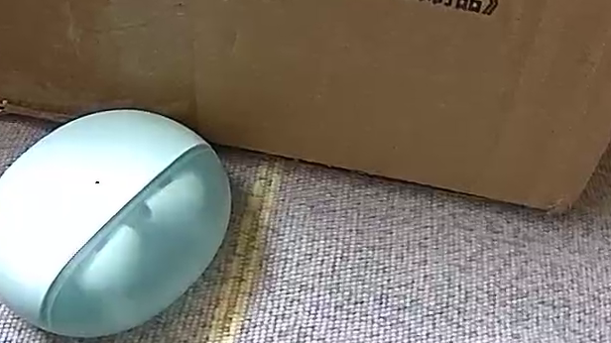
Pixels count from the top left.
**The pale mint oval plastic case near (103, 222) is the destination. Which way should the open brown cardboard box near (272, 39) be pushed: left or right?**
Left

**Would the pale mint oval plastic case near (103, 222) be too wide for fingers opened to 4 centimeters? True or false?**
True

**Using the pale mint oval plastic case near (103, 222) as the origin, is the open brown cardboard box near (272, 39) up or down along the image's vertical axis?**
Up

